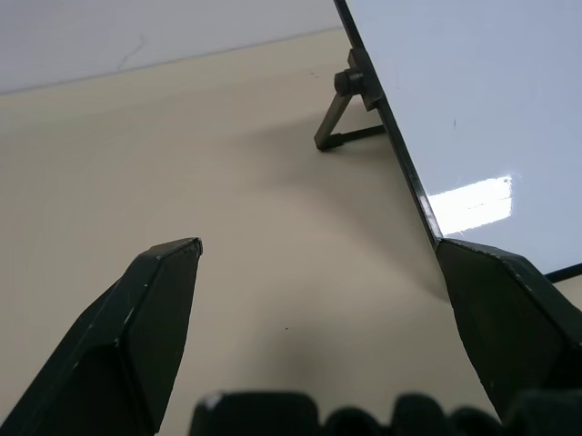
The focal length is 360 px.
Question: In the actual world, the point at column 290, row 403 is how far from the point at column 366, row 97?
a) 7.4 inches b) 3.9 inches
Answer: a

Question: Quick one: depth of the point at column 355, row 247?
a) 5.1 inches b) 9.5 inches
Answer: b

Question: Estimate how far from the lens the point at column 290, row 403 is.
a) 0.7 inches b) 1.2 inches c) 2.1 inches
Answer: c

